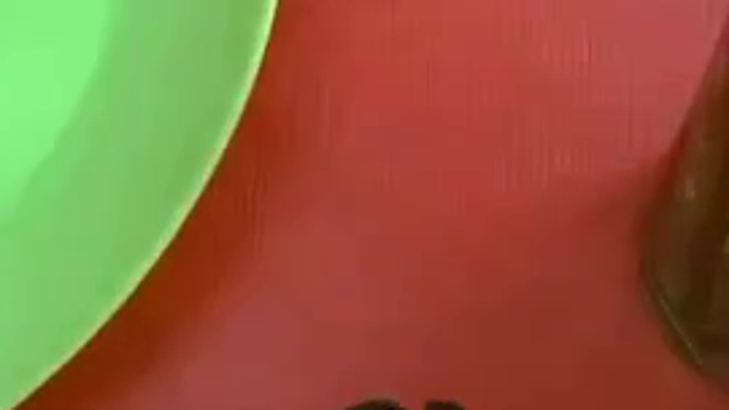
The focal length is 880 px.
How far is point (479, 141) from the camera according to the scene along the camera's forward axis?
0.177 meters

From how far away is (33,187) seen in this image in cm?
17.9

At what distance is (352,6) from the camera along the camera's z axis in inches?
7.48

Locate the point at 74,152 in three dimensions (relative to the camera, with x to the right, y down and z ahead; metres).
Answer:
(-0.059, -0.011, 0.178)

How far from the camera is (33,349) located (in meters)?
0.154

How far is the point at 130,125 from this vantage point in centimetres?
17.4

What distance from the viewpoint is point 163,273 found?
175 millimetres

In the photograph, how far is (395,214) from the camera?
0.174m

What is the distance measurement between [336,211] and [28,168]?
0.213 ft

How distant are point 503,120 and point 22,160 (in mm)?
99

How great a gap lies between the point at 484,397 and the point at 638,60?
7.4 cm

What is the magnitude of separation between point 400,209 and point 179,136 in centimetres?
4.5

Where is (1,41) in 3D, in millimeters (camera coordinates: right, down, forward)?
(-79, -35, 192)

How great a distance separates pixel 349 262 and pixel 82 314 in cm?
5.1

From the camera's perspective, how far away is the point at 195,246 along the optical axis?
17.6cm

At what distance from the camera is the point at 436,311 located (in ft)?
0.547

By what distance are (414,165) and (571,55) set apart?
0.039m

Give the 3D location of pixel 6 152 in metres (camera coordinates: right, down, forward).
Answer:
(-0.075, -0.011, 0.183)
